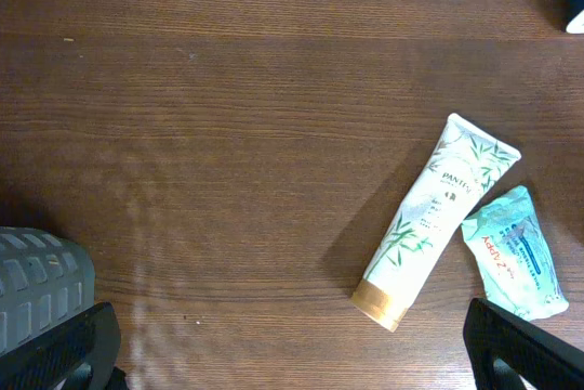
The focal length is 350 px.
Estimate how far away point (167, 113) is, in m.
0.356
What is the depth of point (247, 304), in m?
0.351
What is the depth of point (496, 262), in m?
0.330
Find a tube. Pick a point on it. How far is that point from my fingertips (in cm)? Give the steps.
Where the fingertips would meet: at (290, 320), depth ≈ 9.5 cm
Tube: at (472, 158), depth ≈ 33.1 cm
Forward = object depth − fingertip depth = 33.1 − 9.5 = 23.6 cm
Right of the fingertips ≈ 16.9 cm
Down from the fingertips ≈ -6.9 cm
Straight-line distance = √(forward² + right² + down²) = √(23.6² + 16.9² + (-6.9)²) = 29.8 cm
